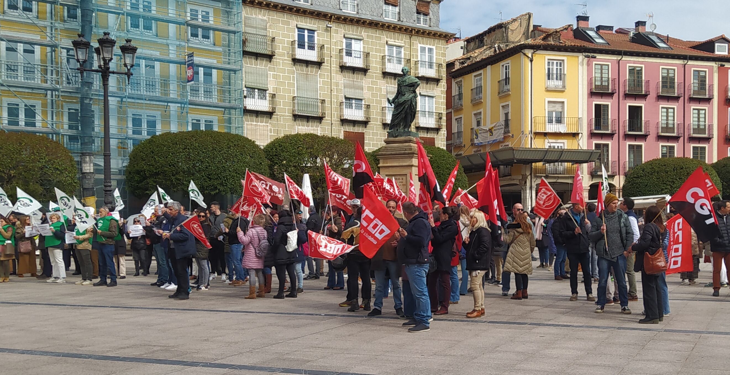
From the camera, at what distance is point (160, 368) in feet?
25.8

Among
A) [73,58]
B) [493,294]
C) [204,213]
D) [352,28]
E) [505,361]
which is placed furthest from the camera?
[352,28]

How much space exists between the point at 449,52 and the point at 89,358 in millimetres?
55610

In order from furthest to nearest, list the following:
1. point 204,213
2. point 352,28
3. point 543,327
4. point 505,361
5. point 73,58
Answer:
point 352,28 → point 73,58 → point 204,213 → point 543,327 → point 505,361

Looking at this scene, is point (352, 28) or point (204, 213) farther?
point (352, 28)

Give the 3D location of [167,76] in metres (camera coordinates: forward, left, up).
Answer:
(41.25, 10.75, 6.03)

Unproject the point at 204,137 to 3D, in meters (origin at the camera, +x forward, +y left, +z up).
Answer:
(37.47, 7.91, 2.46)

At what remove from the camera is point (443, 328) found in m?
10.5

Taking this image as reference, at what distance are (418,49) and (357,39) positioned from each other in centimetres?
468

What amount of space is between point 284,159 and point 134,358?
107 ft

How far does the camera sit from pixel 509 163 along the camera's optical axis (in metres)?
49.1

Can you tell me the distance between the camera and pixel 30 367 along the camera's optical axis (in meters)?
7.98

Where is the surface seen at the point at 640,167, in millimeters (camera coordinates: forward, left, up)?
(48625, -17681, 1301)

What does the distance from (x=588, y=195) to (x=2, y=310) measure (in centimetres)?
4390

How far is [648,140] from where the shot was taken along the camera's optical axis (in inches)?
2057

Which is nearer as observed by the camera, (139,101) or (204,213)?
(204,213)

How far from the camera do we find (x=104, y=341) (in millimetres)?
9547

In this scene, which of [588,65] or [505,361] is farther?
[588,65]

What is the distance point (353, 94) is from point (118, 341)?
3753 centimetres

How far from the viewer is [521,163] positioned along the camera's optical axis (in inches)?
1913

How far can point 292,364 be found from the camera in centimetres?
801

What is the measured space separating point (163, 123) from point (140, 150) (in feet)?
14.2

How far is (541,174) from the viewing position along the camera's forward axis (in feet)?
163
